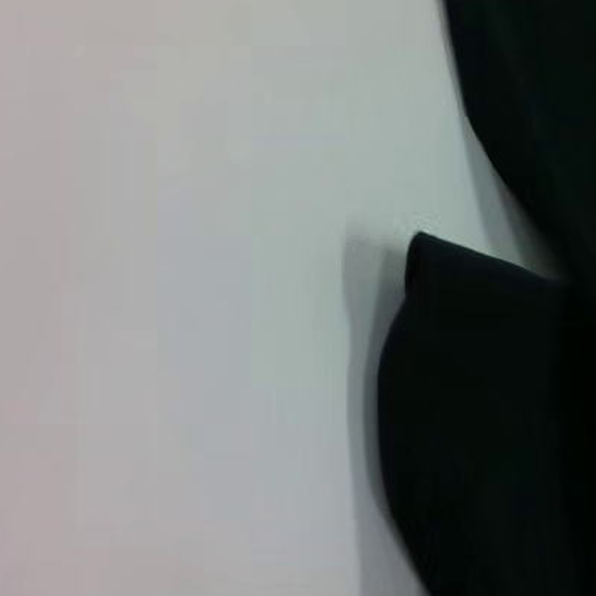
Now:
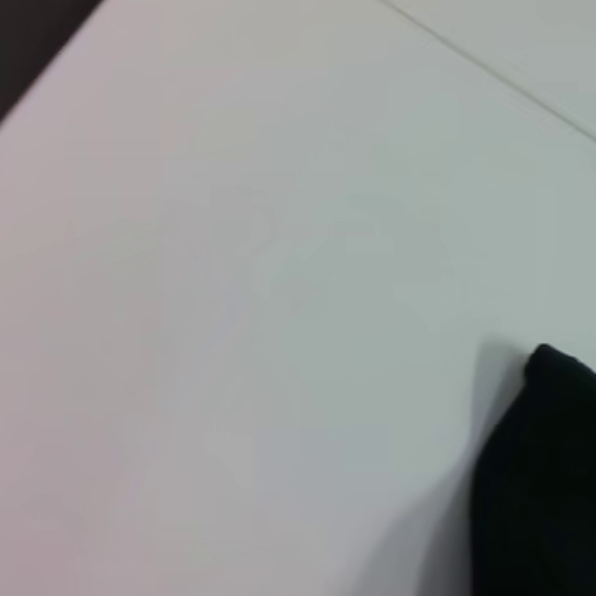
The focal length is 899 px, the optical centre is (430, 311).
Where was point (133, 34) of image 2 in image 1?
out of view
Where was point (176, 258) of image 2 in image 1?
out of view
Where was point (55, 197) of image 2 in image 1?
out of view
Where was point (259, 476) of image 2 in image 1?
out of view
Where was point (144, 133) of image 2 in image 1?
out of view
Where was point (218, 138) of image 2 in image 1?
out of view
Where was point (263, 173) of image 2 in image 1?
out of view
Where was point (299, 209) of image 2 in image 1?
out of view
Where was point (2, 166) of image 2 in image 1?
out of view
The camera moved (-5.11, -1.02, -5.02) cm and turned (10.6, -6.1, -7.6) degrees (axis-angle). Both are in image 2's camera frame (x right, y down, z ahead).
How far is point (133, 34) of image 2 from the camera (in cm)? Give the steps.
Match in image 1: out of view, so can't triangulate
Depth ≈ 29.8 cm
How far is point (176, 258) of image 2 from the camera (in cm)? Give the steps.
Match in image 1: out of view, so can't triangulate
Depth ≈ 25.4 cm
